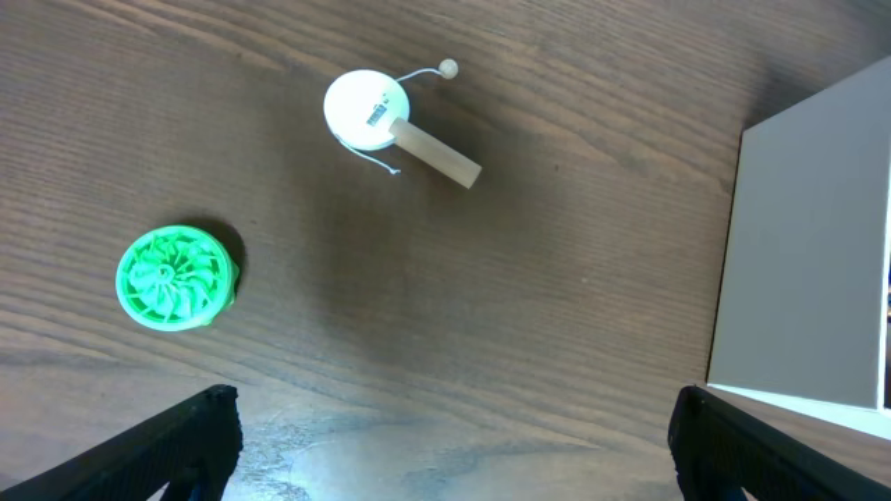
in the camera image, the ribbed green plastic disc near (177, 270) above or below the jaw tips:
Above.
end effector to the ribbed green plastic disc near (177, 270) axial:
4.8 inches.
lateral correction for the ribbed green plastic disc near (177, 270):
Left.
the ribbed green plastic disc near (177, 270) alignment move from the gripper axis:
Left 5.2 inches / down 1.3 inches.
